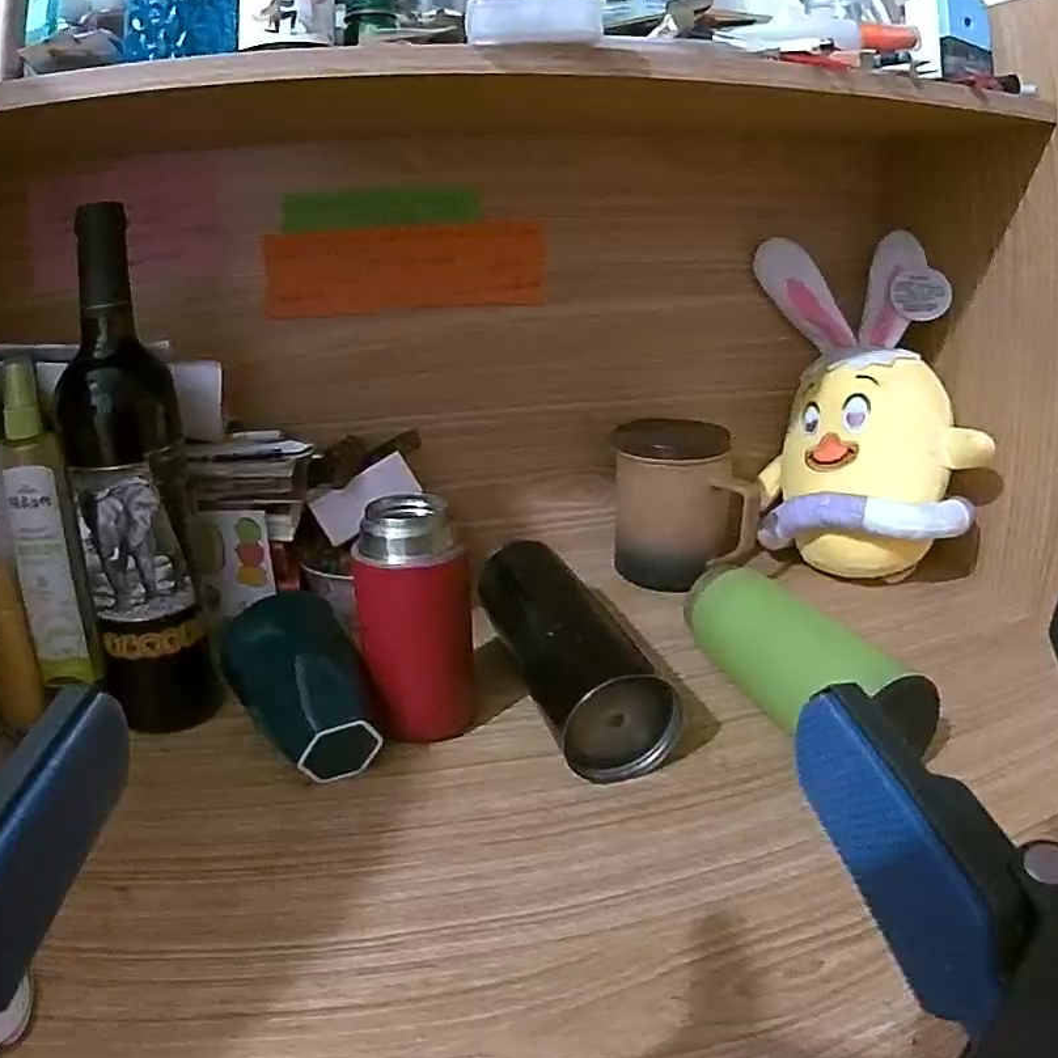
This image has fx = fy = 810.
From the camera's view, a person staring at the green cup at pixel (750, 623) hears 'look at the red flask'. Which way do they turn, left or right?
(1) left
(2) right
(1)
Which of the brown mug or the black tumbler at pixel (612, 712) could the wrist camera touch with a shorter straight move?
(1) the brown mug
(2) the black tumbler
(2)
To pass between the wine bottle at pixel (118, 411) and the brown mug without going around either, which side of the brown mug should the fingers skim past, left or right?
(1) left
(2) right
(1)
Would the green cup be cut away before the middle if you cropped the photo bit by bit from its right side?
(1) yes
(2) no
(1)
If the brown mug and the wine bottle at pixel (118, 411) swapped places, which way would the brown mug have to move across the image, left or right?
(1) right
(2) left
(2)
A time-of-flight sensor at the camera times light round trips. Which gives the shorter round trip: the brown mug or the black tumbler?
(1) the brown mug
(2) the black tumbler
(2)
